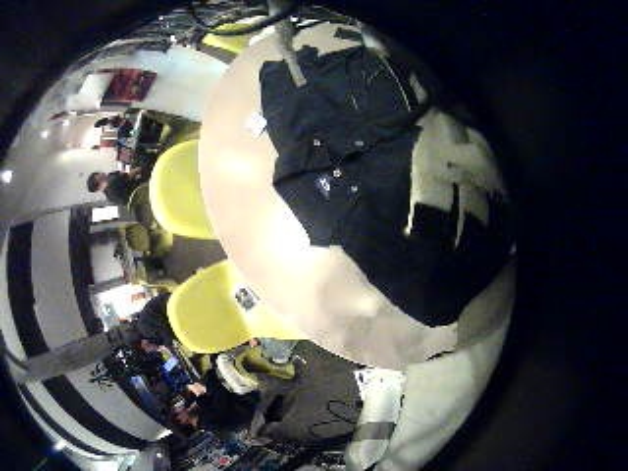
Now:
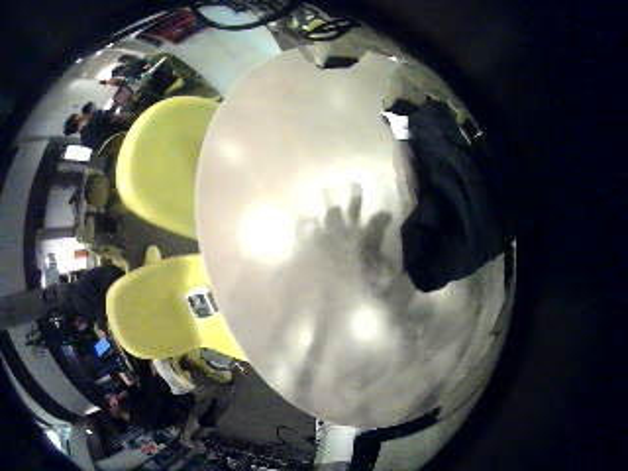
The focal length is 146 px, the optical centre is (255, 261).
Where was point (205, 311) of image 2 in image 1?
[250, 302]
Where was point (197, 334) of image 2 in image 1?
[249, 325]
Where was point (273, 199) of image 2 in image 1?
[243, 188]
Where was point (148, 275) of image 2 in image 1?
[197, 282]
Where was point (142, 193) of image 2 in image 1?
[175, 219]
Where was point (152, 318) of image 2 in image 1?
[207, 317]
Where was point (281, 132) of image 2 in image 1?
[234, 148]
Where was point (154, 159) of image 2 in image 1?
[175, 195]
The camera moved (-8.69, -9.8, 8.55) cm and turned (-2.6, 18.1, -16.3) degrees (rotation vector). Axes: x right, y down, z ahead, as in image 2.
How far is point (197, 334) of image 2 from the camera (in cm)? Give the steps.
Match in image 1: (249, 325)
Lens distortion: too large to triangulate
Depth by eye ≈ 69.5 cm
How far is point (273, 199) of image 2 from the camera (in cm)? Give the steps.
Match in image 1: (243, 188)
Lens distortion: small
Without the rotation = (243, 188) rotated by (2.6, -18.1, 16.3) degrees = (218, 168)
Disparity in x = 218 - 273 = -55 px
Pixels from centre = 218 - 255 = -37 px
Depth = (focal length * move right - pixels from centre * move ahead) / disparity = (146 * (-8.69) - (-37) * 8.55) / (-55) = (-1268.74 - (-316.35)) / (-55) = -952.39 / (-55) = 17.3 cm
